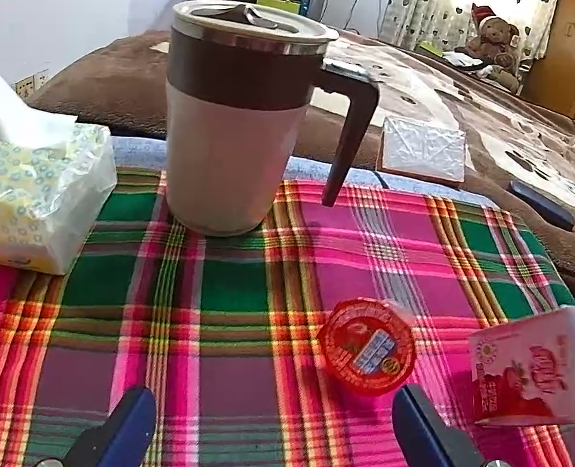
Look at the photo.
- How do pixel (68,310) and pixel (236,203) compare, which is closer to the camera?
- pixel (68,310)
- How far does pixel (203,210) lie from the point of view of this shot? Measure in m.
- 0.231 m
- I want to know how far pixel (331,259) is from the camera. Measure in m.
- 0.242 m
- how far is pixel (536,203) from pixel (236,203) in real life
Measure in m.
- 0.586 m
- Tell me the depth offset from pixel (433,285) to pixel (536,203). Measure in m.
- 0.335 m
- i need the depth for pixel (347,71)
Measure in m.
- 0.202 m
